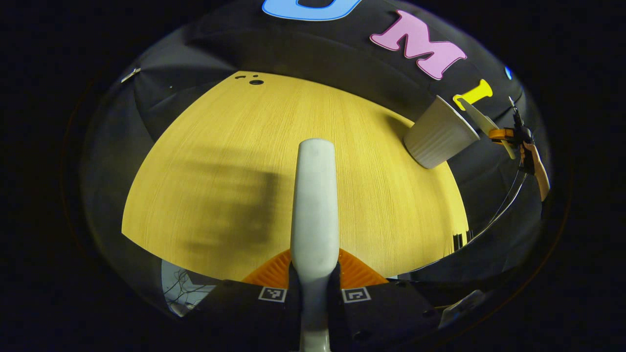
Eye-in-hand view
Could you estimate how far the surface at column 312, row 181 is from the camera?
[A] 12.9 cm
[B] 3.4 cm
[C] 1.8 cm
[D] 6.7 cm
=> A
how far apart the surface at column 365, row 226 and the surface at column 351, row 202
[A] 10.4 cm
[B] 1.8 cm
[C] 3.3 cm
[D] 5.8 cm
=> D
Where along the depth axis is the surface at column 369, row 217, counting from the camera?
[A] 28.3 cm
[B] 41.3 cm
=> A
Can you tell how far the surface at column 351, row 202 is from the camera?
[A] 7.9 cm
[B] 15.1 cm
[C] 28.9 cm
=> C
